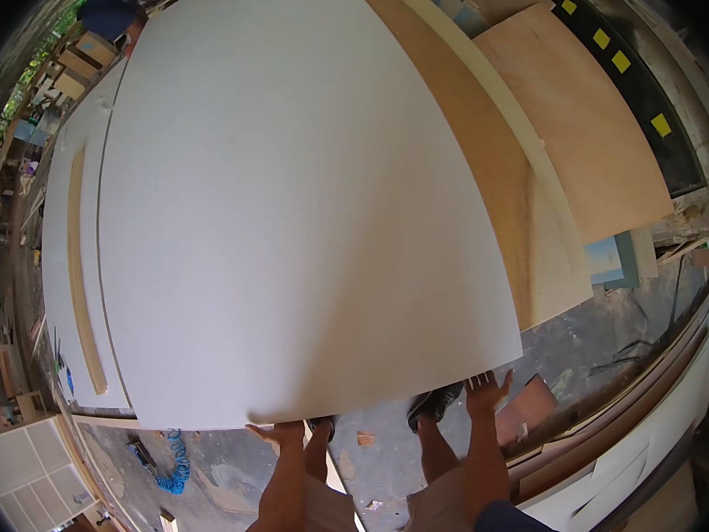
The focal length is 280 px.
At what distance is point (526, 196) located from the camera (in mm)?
567

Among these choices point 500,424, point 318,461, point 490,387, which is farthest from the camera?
point 500,424

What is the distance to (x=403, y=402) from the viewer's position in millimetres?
859

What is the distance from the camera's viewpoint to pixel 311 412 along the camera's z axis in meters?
0.62

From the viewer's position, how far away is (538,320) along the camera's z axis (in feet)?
1.81

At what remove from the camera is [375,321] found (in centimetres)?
65.2

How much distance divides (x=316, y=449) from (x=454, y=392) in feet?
1.61

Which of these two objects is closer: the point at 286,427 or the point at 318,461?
the point at 286,427

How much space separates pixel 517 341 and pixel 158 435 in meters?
1.61

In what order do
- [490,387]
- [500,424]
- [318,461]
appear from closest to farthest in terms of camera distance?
[490,387], [318,461], [500,424]

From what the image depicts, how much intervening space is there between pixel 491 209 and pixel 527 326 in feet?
0.95

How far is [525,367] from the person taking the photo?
822mm

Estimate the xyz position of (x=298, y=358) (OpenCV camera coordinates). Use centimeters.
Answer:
(-14.1, 23.1, 65.3)

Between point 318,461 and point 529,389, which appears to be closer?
point 318,461

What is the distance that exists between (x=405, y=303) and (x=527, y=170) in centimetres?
47.1

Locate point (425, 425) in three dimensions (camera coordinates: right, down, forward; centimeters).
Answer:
(22.2, 48.8, 72.4)

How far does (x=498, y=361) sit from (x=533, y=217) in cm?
35.7

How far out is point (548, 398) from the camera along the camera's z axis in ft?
2.60

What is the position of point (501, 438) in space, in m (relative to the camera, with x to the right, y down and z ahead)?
(0.579, 0.663, 0.800)

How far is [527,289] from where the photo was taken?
55.2 cm

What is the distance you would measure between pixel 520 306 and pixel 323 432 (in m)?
0.70

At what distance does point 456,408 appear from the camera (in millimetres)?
829
